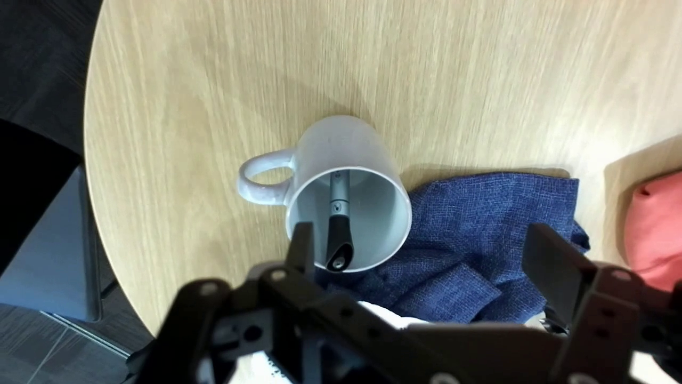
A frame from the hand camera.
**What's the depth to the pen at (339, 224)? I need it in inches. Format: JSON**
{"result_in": 11.3}

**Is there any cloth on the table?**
Yes, a dark blue cloth is lying on the table.

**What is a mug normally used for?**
A mug is normally used for drinking hot drinks such as coffee or tea.

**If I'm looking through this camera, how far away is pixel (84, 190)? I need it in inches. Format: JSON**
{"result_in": 25.2}

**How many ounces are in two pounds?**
There are 32 ounces in two pounds.

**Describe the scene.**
A white mug lies on its side on a light wooden table, with a grey and black pen-like object inside it. A dark blue cloth is beside it and a coral-red item sits at the right edge. Black gripper parts cover the bottom of the view, and a dark floor shows at the left.

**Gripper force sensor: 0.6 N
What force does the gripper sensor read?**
The gripper force sensor reads 0.6 N.

